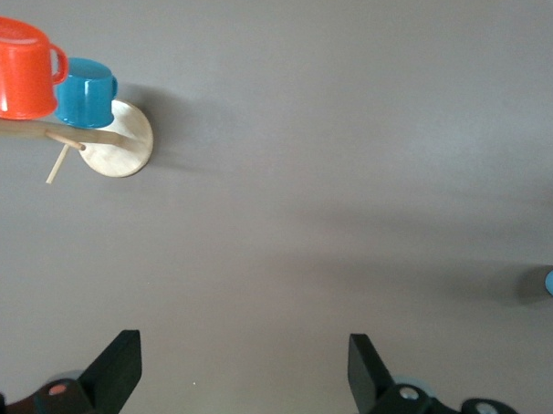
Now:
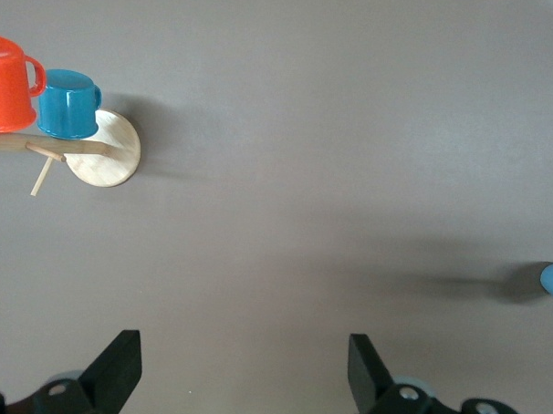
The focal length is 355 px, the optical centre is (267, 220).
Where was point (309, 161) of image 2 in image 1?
[321, 158]
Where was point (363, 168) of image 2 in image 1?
[374, 166]
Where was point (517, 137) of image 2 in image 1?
[529, 140]
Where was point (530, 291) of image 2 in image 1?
[535, 294]
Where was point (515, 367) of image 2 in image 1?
[516, 369]
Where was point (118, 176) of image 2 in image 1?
[130, 167]
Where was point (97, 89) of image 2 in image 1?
[114, 79]
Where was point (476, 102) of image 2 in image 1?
[489, 105]
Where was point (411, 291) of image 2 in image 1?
[416, 290]
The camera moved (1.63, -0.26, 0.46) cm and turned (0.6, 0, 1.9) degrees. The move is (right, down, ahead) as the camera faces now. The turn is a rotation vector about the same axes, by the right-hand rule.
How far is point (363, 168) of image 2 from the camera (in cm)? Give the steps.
Match in image 1: (374, 166)
Lens distortion: small
Without the rotation = (374, 166) rotated by (-0.6, 0, -1.9) degrees = (372, 166)
Parallax in x = 372 - 363 = 9 px, too small to triangulate
Depth: about 61.2 cm
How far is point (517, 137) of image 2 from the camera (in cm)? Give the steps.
Match in image 1: (529, 140)
Lens distortion: small
Without the rotation = (529, 140) rotated by (-0.6, 0, -1.9) degrees = (526, 135)
Parallax in x = 526 - 517 = 9 px, too small to triangulate
Depth: about 59.8 cm
